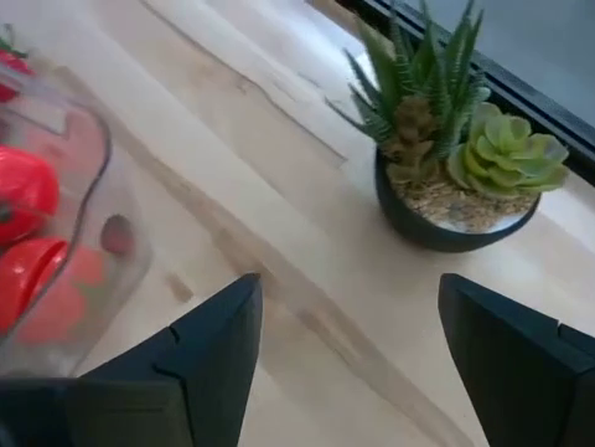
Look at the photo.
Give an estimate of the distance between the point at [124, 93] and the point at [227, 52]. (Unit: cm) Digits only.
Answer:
9
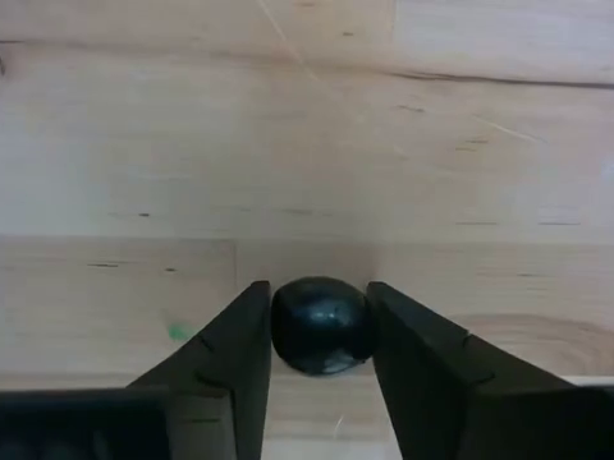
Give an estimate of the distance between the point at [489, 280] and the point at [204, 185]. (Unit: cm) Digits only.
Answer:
8
